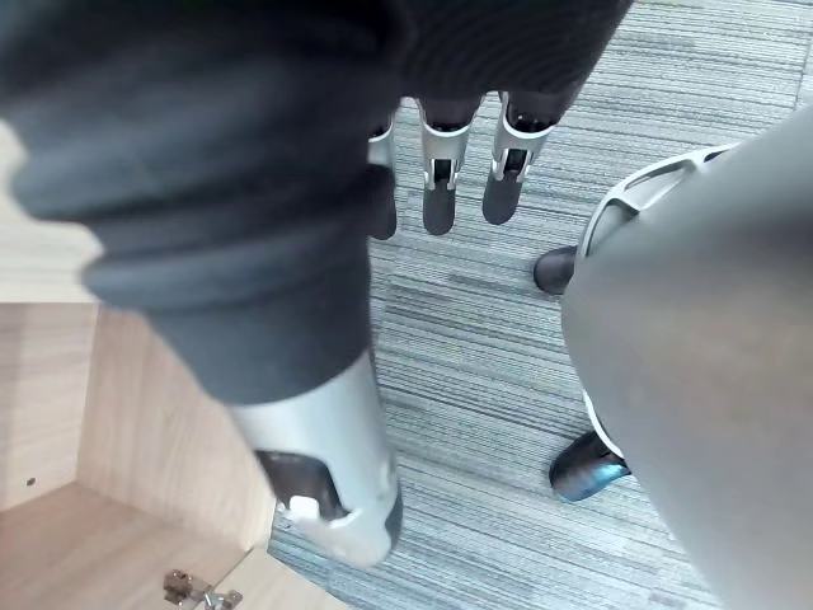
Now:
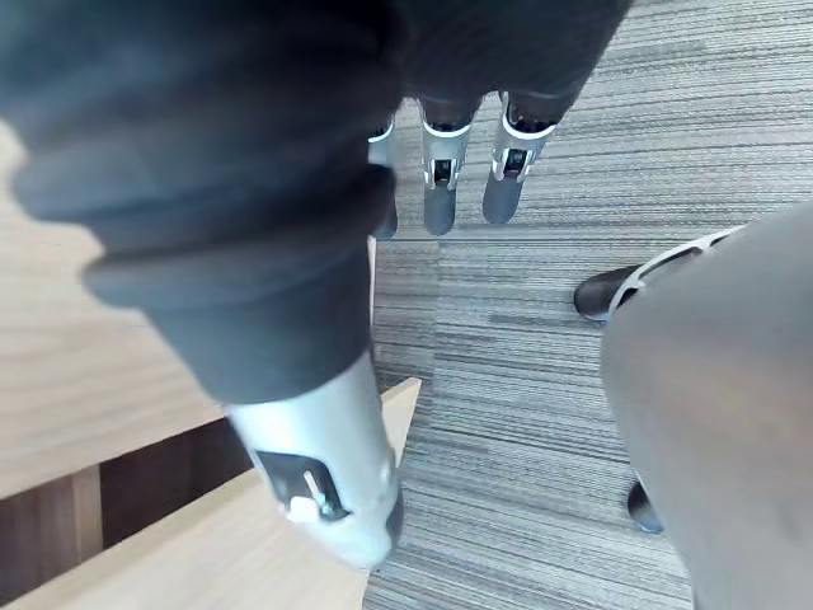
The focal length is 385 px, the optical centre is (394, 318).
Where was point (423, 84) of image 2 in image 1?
on the gripper
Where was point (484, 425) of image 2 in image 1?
[424, 384]
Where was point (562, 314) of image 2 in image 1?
[519, 282]
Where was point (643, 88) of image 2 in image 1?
[632, 72]
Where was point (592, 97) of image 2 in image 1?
hidden
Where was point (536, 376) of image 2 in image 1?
[484, 341]
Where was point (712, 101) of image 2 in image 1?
[691, 97]
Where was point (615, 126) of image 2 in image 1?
[600, 104]
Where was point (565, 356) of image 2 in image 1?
[515, 324]
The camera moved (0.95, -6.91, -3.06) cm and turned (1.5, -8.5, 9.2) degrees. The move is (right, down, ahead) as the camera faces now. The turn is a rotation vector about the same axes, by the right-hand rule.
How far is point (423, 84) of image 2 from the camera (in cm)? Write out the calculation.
Match in image 1: it moves with the camera, so can't triangulate
Depth ≈ 6.3 cm
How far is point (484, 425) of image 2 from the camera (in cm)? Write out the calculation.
Match in image 1: (424, 384)
Lens distortion: small
With the camera's turn undone = (424, 384) rotated by (-1.5, 8.5, -9.2) degrees = (494, 386)
Shift in y = 386 - 425 = -39 px
Pixels from centre = 386 - 318 = 68 px
Depth = (focal length * move down - pixels from centre * move ahead) / shift = (385 * (-6.91) - 68 * (-3.06)) / (-39) = (-2660.35 - (-208.08)) / (-39) = -2452.27 / (-39) = 62.9 cm
